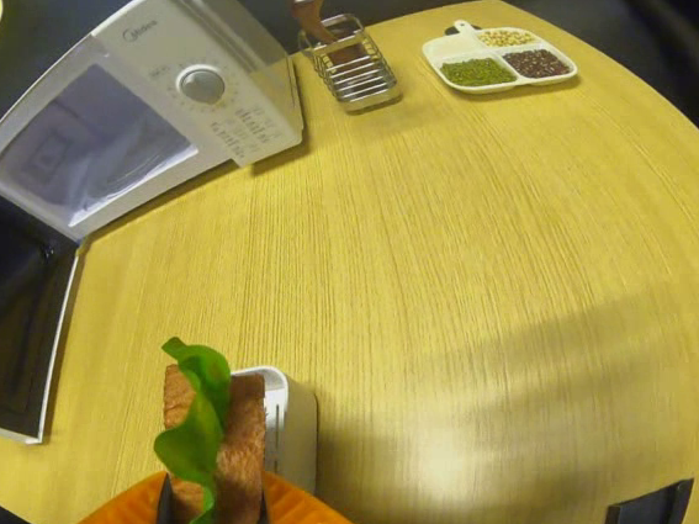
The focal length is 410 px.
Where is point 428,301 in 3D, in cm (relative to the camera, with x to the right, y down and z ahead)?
(5.4, 2.8, 26.3)

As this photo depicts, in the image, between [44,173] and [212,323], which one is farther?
[44,173]

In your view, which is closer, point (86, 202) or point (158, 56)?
point (158, 56)

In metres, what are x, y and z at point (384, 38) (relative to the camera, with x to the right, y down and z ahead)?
(0.086, -0.375, 0.514)

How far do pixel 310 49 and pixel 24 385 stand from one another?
50.4 centimetres

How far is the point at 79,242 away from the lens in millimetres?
471

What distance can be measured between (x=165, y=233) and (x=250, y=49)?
0.837 feet

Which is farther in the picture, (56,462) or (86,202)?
(86,202)

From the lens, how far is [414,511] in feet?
0.60

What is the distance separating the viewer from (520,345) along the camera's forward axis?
0.734 ft

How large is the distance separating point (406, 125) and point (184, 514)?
38.8 centimetres

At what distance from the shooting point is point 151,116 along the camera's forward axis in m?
0.37

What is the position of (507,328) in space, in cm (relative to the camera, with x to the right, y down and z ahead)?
(10.1, 4.2, 23.3)

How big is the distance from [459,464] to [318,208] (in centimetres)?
25.3

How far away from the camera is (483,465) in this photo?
18.9cm

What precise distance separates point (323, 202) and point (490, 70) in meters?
0.25

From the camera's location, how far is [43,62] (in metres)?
0.51

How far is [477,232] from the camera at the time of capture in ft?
0.92

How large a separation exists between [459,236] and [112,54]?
0.34 metres

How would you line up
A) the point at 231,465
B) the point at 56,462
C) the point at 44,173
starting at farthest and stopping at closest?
the point at 44,173, the point at 56,462, the point at 231,465

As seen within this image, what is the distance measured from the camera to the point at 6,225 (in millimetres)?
354

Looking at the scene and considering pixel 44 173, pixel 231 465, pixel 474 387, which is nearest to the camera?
pixel 231 465

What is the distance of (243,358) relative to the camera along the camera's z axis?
0.28 meters
